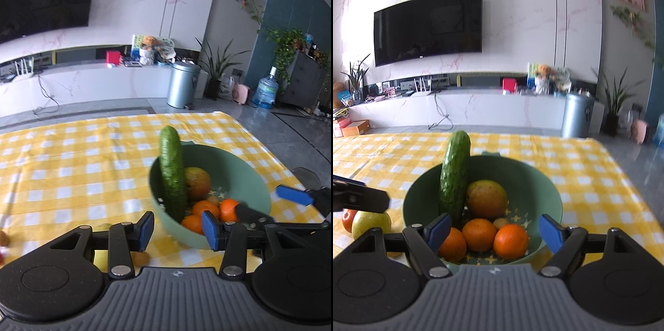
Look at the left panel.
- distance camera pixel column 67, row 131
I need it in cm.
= 46.3
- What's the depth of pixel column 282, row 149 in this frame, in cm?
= 141.2
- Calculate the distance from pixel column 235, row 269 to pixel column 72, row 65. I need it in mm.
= 1892
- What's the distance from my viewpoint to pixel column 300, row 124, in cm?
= 209.3
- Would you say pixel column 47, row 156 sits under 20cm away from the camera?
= no
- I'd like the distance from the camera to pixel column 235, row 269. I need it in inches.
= 2.3
